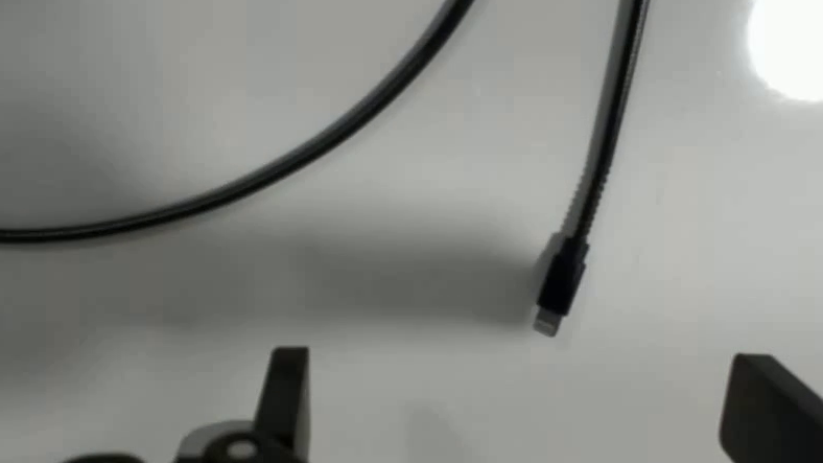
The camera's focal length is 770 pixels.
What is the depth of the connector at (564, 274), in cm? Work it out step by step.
Real size ≈ 2.7 cm
Endpoints: (543, 334), (578, 237)
Apparent size = √((578 − 543)² + (334 − 237)²) = 103 px
Depth = focal length × real size / apparent size = 770 × 2.7 / 103 = 20.2 cm
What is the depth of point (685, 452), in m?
0.23
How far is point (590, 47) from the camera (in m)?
0.18
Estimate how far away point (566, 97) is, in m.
0.19
